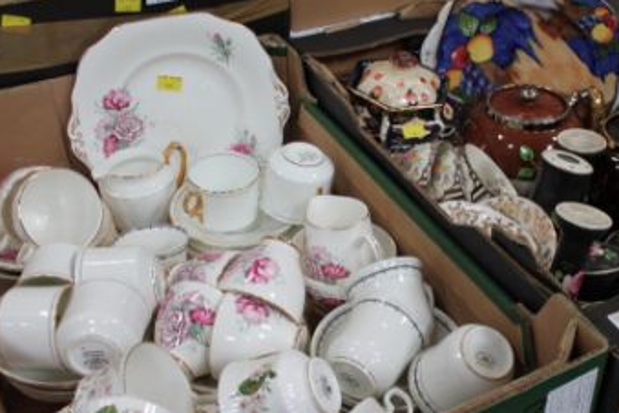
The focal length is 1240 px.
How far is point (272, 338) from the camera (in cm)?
107.8
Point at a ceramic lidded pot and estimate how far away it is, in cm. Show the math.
Position in the image: (526, 125)
Edges: (470, 143), (601, 97)
Span in pixels = √((601 − 470)² + (143 − 97)²) = 139 px
Real span ≈ 14.7 cm
Depth = focal length × real span ÷ span in pixels = 1240 × 14.7 ÷ 139 = 131.1 cm
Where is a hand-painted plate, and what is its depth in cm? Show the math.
Position in the image: (176, 92)
Edges: (73, 99), (282, 84)
Span in pixels = √((282 − 73)² + (99 − 84)²) = 210 px
Real span ≈ 22.0 cm
Depth = focal length × real span ÷ span in pixels = 1240 × 22.0 ÷ 210 = 129.9 cm
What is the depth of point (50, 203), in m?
1.228
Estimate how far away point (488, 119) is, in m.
1.311
